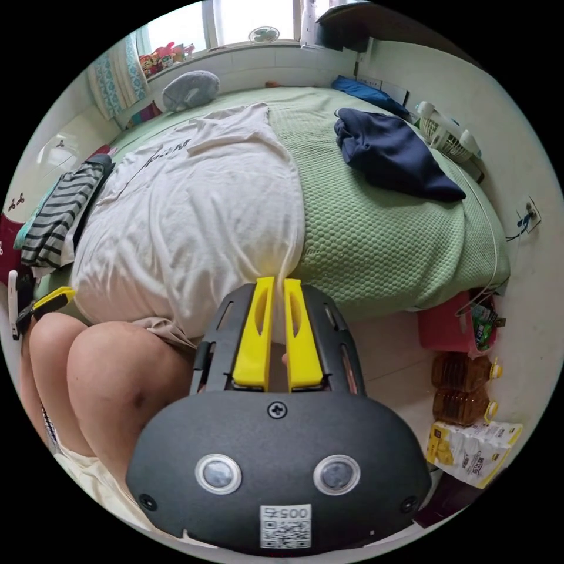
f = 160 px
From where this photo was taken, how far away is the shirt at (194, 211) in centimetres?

21.1 centimetres

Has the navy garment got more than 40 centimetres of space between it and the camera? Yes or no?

No

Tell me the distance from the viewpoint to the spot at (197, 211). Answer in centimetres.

21.0 centimetres

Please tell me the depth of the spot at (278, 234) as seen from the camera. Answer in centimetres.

20.0 centimetres

